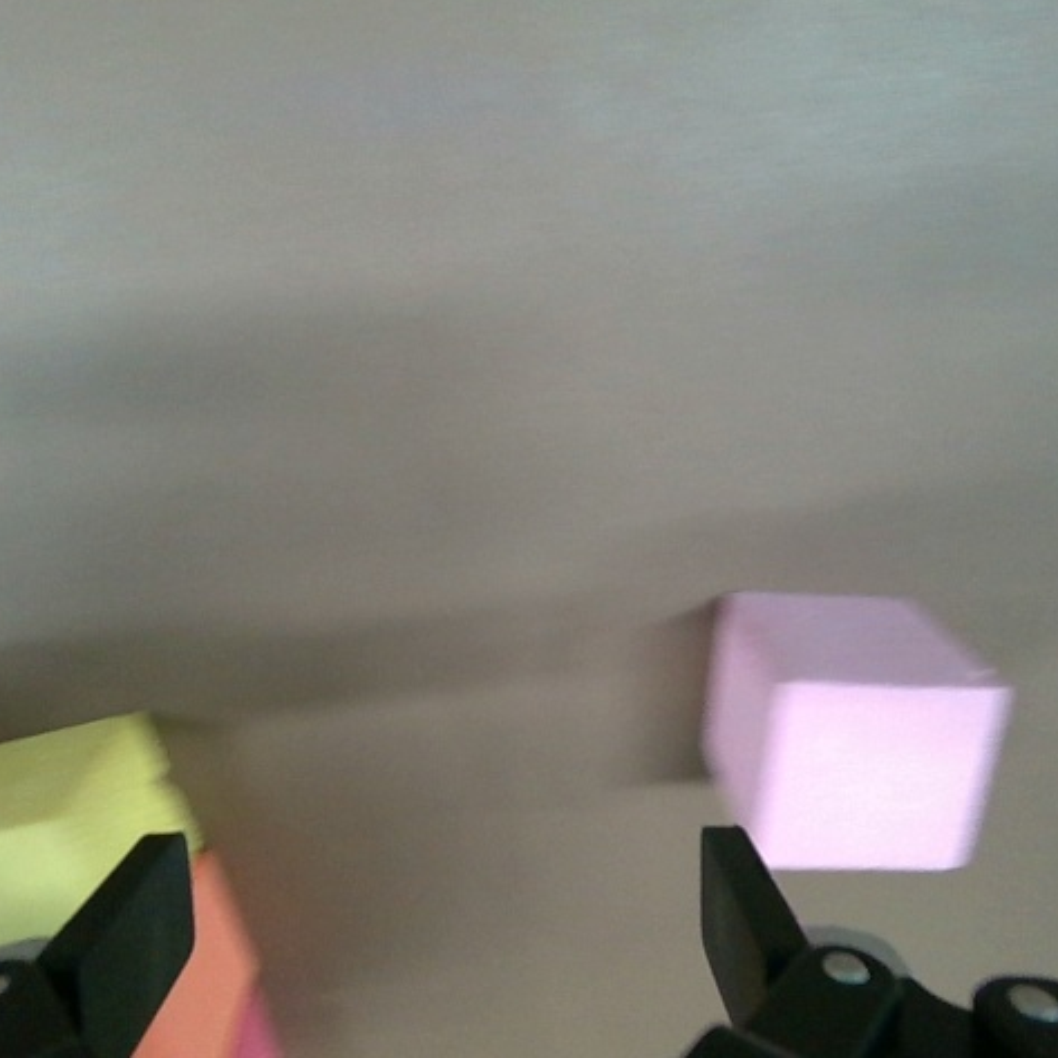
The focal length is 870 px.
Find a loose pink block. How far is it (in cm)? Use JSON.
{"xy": [857, 739], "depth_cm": 23.4}
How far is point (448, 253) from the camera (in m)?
0.25
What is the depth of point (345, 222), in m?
0.25
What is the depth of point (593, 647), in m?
0.29
